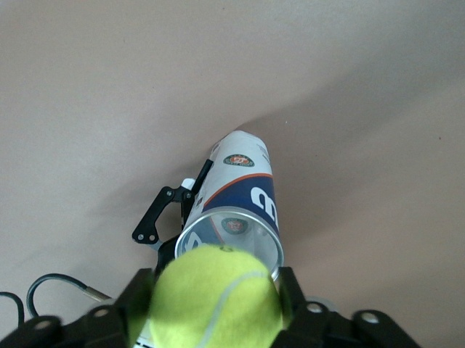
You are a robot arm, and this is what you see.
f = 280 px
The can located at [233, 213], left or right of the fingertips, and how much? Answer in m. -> 0.011 metres to the right
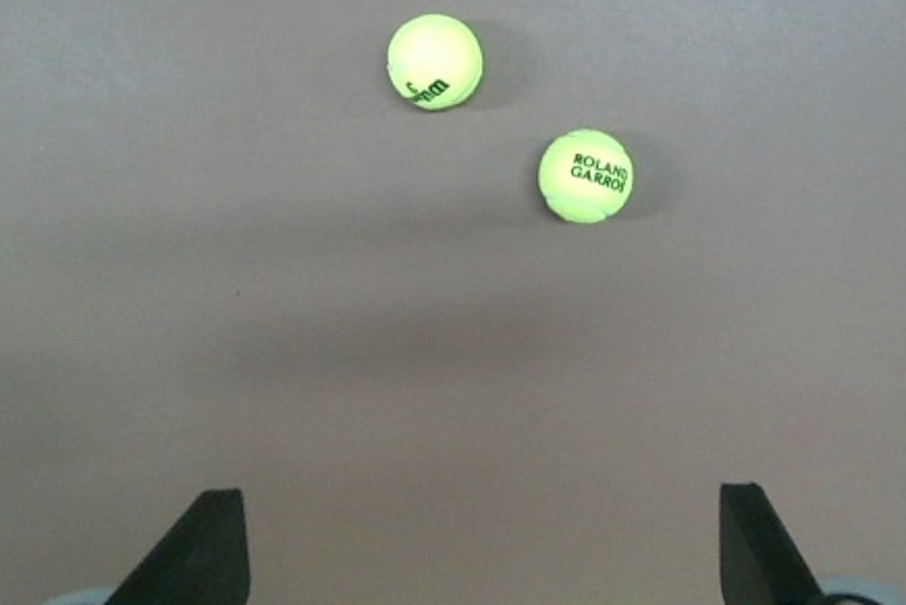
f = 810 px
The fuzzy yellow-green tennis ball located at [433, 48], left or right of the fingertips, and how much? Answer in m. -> 0.058 metres to the left
